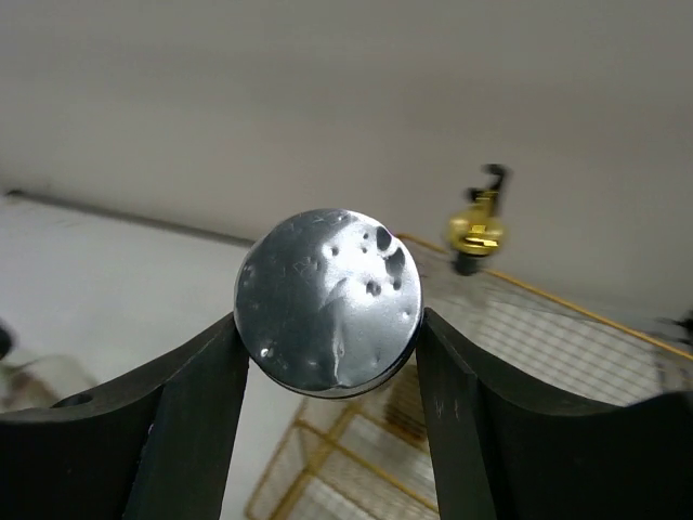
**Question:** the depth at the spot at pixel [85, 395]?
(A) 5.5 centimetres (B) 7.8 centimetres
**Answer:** (B)

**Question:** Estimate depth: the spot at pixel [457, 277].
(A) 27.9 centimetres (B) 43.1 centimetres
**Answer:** (A)

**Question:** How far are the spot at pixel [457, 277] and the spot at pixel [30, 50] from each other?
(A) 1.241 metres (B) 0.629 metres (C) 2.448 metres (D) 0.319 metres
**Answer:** (B)

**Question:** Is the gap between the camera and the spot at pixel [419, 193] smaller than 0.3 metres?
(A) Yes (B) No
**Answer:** (B)

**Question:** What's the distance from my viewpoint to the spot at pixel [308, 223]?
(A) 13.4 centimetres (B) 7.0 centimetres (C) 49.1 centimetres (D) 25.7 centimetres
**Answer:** (A)

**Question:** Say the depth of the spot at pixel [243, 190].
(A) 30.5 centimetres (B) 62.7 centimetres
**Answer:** (B)

